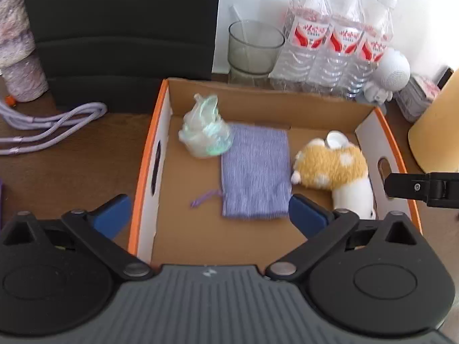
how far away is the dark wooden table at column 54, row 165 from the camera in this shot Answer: Roughly 30.1 cm
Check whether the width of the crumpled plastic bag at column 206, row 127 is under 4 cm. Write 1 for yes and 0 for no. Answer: 0
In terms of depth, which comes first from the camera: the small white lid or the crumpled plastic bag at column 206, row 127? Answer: The crumpled plastic bag
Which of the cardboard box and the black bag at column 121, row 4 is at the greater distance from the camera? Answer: The cardboard box
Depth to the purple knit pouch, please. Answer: Roughly 30.8 cm
